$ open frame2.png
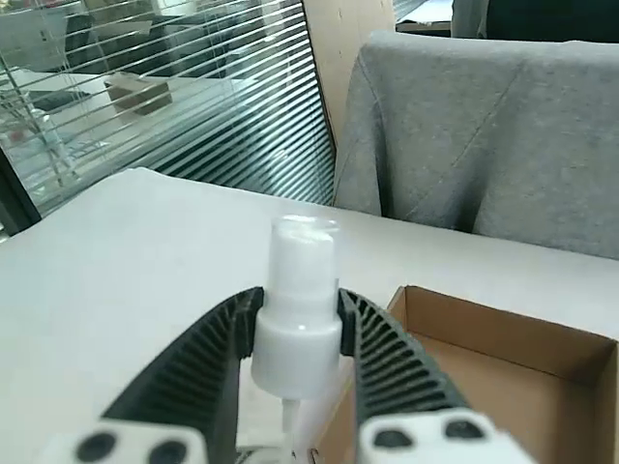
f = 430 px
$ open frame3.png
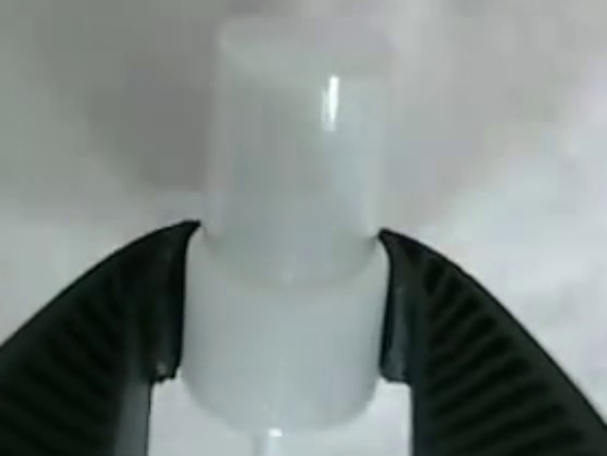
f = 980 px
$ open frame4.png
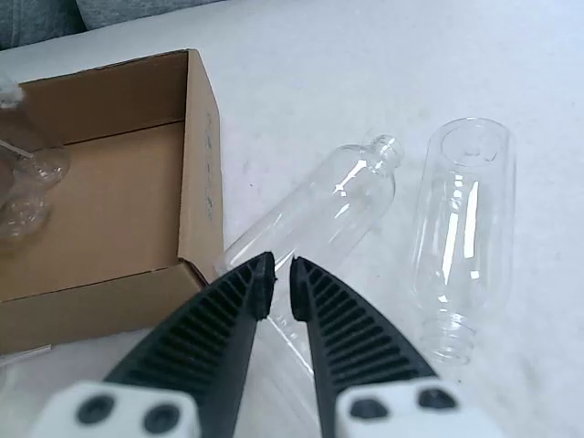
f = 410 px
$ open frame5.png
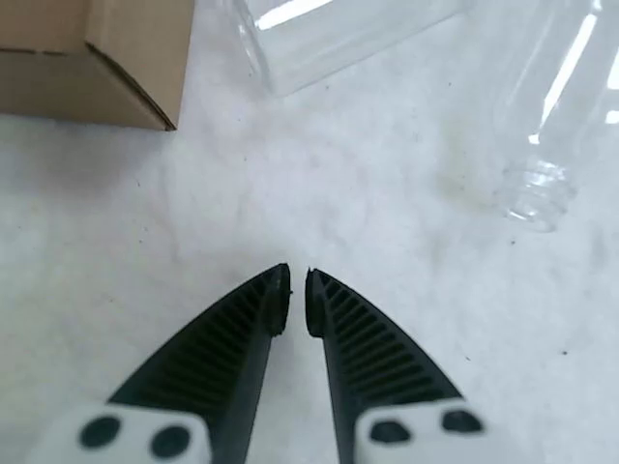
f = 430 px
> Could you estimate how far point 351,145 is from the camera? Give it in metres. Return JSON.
{"value_m": 0.165}
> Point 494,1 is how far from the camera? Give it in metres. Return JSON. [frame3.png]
{"value_m": 0.128}
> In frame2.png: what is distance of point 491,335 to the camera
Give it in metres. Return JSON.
{"value_m": 0.345}
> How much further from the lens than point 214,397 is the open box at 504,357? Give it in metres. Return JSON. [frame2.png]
{"value_m": 0.261}
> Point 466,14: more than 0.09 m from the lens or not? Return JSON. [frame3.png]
{"value": true}
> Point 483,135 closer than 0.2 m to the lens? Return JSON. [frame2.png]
{"value": false}
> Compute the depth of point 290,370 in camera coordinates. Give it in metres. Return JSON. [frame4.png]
{"value_m": 0.189}
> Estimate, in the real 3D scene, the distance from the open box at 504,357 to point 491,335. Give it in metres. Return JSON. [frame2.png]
{"value_m": 0.021}
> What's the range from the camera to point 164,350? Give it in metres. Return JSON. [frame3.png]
{"value_m": 0.125}
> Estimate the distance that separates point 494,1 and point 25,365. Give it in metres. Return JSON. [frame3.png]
{"value_m": 0.074}
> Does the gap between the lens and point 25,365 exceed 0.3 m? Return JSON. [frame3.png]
{"value": false}
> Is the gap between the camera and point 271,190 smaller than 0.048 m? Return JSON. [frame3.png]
{"value": false}
